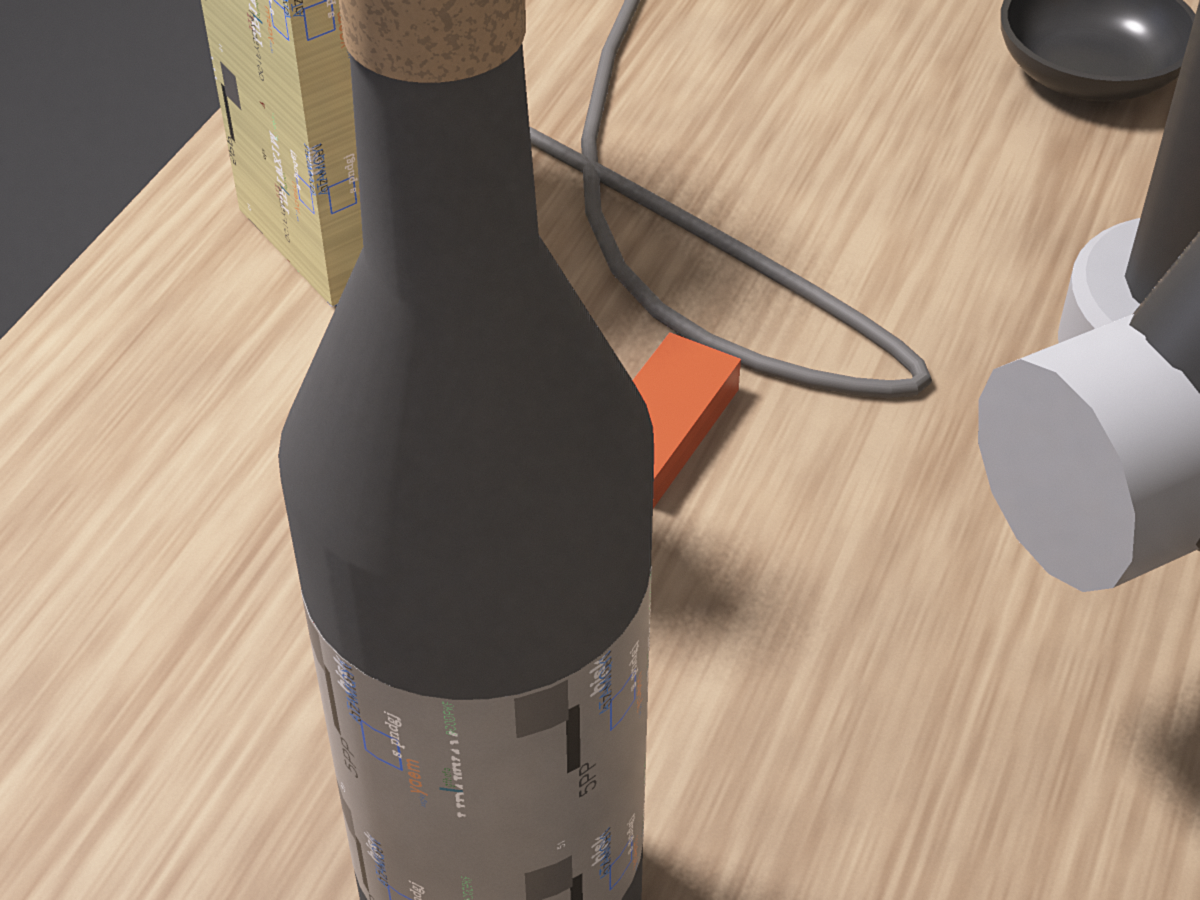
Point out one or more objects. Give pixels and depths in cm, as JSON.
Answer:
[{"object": "bowl", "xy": [1098, 44], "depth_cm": 78.4}]

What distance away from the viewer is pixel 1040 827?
52.6 cm

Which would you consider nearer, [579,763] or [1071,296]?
[579,763]

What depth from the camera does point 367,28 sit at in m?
0.289

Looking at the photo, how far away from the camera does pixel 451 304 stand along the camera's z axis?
0.325m

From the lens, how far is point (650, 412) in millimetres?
619

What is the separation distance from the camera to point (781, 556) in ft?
1.953

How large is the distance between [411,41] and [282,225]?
1.328 ft

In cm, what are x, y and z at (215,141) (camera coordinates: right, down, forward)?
(-15.5, -12.5, 74.6)

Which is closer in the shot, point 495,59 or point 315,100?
point 495,59

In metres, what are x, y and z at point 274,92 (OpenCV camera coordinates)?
(-0.111, -0.121, 0.627)

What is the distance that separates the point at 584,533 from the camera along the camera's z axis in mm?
352

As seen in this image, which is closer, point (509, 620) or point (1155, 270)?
point (509, 620)

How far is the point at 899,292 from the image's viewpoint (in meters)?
0.683

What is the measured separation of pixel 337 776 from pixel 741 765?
5.76 inches

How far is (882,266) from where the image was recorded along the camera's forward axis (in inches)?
27.27

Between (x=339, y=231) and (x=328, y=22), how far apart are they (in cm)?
8.5

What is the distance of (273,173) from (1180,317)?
340 millimetres
